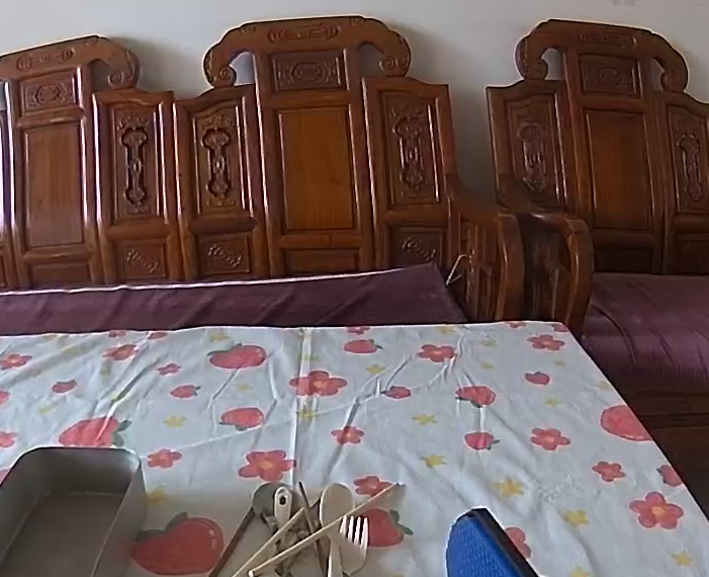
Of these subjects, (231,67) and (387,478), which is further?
(231,67)

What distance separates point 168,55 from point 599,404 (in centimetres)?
134.8

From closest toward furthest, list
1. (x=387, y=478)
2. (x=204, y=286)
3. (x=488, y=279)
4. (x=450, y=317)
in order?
(x=387, y=478), (x=488, y=279), (x=450, y=317), (x=204, y=286)

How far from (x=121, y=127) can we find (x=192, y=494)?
123.4 centimetres

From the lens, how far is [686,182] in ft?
5.014

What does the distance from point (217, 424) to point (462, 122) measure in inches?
46.32

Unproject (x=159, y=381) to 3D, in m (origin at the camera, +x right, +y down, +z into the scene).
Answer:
(-0.249, 0.119, 0.766)

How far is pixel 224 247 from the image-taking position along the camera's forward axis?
5.053ft

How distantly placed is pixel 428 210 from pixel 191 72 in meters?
0.704

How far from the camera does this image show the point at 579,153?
5.006ft

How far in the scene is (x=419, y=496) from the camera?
0.552m

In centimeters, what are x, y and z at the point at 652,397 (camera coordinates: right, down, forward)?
(53.2, 17.1, 99.3)

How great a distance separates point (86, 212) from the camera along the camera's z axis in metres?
1.525

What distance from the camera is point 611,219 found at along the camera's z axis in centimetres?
154.0

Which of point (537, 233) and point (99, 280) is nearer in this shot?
point (537, 233)

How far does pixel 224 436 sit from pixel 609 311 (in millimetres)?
892

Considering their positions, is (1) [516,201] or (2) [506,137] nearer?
(1) [516,201]

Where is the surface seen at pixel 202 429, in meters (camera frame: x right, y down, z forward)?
(-0.165, 0.155, 0.659)

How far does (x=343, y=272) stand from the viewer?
1554 millimetres

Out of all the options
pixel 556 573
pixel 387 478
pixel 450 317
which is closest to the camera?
pixel 556 573

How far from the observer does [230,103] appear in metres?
1.518

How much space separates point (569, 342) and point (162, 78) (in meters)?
1.222

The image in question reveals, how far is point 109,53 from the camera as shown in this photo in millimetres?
1477
